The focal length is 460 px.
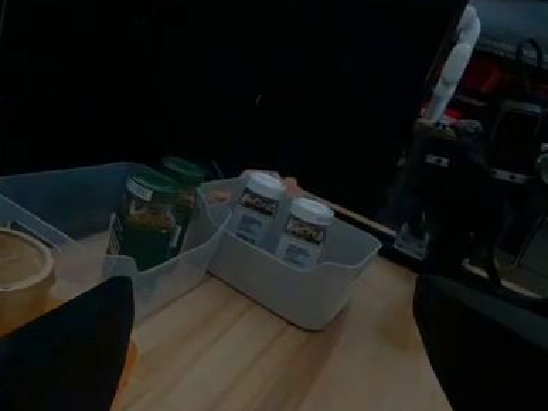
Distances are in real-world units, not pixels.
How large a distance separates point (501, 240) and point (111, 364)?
78.1 centimetres

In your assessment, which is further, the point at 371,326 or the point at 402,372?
the point at 371,326

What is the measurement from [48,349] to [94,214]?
1.425 ft

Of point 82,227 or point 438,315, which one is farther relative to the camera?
point 82,227

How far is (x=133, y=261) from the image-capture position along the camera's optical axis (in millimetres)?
367

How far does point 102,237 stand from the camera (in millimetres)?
476

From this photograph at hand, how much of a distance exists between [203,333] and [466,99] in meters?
3.80

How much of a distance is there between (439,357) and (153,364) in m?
0.28

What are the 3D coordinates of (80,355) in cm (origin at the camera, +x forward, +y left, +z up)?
(7.4, 3.3, -2.5)

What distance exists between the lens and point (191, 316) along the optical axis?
410 mm

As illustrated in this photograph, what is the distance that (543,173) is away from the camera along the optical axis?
0.52 metres

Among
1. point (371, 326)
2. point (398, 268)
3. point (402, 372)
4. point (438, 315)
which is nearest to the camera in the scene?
point (438, 315)

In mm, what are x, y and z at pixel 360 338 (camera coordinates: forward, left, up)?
(483, -89, -138)

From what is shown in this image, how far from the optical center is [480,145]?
1.821 feet

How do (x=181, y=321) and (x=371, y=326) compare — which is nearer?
(x=181, y=321)

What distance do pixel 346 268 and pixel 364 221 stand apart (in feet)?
1.53

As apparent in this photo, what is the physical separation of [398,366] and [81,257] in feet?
1.04

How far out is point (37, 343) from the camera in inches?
2.61

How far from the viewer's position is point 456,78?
8.695 feet

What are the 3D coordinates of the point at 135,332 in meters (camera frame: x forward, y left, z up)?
(0.360, 0.113, -0.103)

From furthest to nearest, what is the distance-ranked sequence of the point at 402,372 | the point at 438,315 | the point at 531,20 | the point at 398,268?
the point at 531,20, the point at 398,268, the point at 402,372, the point at 438,315

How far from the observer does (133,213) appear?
364 mm

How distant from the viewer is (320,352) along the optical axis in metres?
0.43
